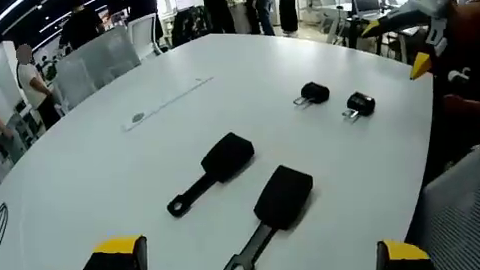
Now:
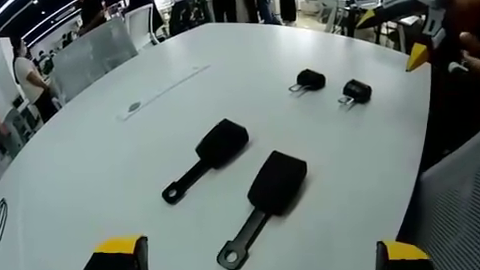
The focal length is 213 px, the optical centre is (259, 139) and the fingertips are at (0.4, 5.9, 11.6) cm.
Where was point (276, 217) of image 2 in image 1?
[282, 231]
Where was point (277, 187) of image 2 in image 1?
[283, 202]
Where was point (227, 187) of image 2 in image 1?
[233, 201]
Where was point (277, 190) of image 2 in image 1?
[283, 205]
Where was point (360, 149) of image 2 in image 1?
[364, 162]
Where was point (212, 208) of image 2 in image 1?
[218, 222]
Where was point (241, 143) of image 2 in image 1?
[247, 157]
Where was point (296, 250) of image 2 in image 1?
[302, 263]
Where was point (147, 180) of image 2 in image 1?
[151, 191]
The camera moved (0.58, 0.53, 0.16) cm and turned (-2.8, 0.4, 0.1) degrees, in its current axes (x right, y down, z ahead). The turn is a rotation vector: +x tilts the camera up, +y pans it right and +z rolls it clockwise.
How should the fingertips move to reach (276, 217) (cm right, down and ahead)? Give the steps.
In image 1: (282, 231)
Lens distortion: small
Without the rotation = (282, 231) rotated by (2.8, -0.4, -0.1) degrees = (280, 219)
Disparity in x = 280 − 276 = 4 px, too small to triangulate
Depth ≈ 24.0 cm
Right of the camera ≈ 2.0 cm
Down from the camera ≈ 9.3 cm
Offset = (right, down, depth) − fingertips = (2.0, 9.3, 24.0) − (0.4, 5.9, 11.6) = (1.6, 3.4, 12.4) cm
Between the fingers? no
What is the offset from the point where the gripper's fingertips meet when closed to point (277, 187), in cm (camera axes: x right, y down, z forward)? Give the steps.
In image 1: (283, 202)
Lens distortion: small
Without the rotation = (283, 202) rotated by (2.8, -0.4, -0.1) degrees = (281, 191)
Disparity in x = 281 − 277 = 4 px, too small to triangulate
Depth ≈ 23.7 cm
Right of the camera ≈ 2.0 cm
Down from the camera ≈ 5.5 cm
Offset = (right, down, depth) − fingertips = (2.0, 5.5, 23.7) − (0.4, 5.9, 11.6) = (1.6, -0.4, 12.1) cm
Between the fingers? no
